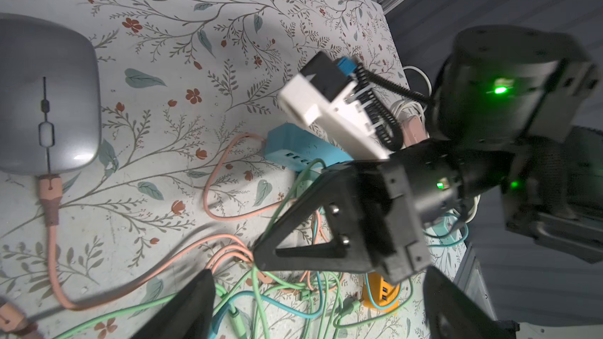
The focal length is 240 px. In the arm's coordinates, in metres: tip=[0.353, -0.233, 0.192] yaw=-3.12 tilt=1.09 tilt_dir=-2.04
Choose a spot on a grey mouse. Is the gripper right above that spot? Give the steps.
Grey mouse: pixel (39, 94)
Spot straight below the gripper: (187, 269)
Gap right in the picture ~ -0.123 m
Gap up in the picture ~ 0.103 m
Picture right, in the arm's axes = (cos(yaw), sin(yaw)) = (cos(-3.12), sin(-3.12)) = (-1.000, -0.022)
Picture up, in the arm's axes = (-sin(yaw), cos(yaw)) = (0.022, -1.000)
Move = gap right * picture right + gap up * picture up = -0.123 * (-1.000, -0.022) + 0.103 * (0.022, -1.000) = (0.125, -0.100) m
Goal = tip + move = (0.353, -0.233) + (0.125, -0.100) = (0.478, -0.333) m
Distance to move = sqrt(0.125**2 + (-0.100)**2) = 0.160 m
Lined up (within 0.02 m)? 0.160 >= 0.02, so no
